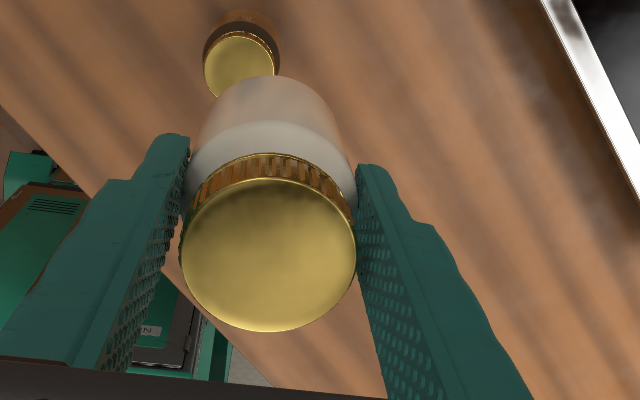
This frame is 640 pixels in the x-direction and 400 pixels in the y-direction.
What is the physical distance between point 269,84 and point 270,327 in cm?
9.4

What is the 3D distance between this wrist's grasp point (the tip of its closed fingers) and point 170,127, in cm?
30.1

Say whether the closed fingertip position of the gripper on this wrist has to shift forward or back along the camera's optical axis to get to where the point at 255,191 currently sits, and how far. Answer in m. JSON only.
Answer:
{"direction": "back", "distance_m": 0.057}

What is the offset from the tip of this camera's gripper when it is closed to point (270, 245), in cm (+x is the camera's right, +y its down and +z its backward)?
(0.4, 1.8, 5.0)

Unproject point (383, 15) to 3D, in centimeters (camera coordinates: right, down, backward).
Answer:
(4.9, -14.1, -46.2)

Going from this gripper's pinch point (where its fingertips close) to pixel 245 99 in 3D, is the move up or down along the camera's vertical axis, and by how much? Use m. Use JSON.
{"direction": "up", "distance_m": 0.028}

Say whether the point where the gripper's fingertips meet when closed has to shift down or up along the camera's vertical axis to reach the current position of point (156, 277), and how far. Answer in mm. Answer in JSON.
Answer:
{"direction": "down", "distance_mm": 26}

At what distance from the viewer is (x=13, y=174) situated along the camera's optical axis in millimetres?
1306

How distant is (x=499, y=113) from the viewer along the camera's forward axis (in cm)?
50.2

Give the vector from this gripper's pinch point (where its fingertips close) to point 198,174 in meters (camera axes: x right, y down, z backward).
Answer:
(-0.019, -0.001, 0.030)

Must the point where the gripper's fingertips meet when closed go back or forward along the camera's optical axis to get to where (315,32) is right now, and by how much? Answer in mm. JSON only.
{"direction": "forward", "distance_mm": 256}

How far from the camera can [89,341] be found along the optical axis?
0.097 meters

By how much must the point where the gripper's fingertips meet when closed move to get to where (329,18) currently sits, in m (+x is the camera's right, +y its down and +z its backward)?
(0.024, -0.132, -0.252)

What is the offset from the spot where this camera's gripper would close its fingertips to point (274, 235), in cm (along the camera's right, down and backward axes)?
(0.5, 1.5, 5.1)

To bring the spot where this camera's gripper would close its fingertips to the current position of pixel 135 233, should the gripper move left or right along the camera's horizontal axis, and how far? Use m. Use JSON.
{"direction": "left", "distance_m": 0.023}

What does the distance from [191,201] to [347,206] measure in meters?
0.043

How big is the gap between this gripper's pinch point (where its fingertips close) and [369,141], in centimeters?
30.5

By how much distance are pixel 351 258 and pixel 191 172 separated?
0.056 m

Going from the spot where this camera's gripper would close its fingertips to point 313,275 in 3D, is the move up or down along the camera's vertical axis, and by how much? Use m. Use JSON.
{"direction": "down", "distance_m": 0.026}

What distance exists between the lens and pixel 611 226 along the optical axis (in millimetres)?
556
